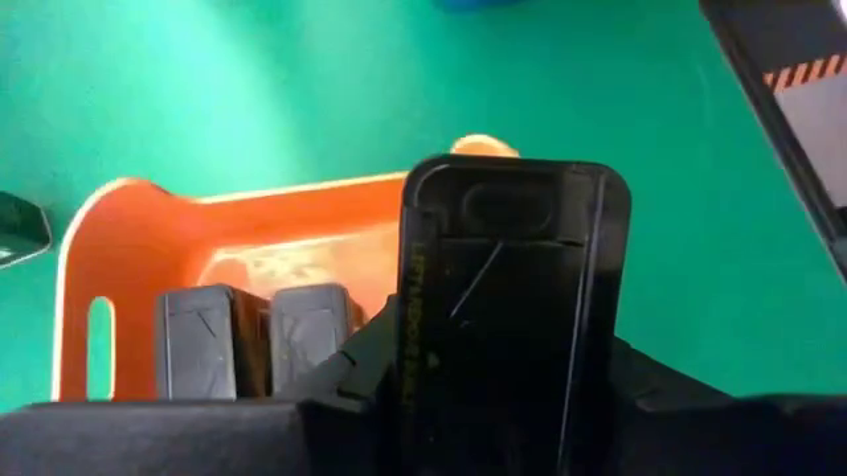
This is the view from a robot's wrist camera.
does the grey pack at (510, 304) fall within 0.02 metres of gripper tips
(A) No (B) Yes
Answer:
A
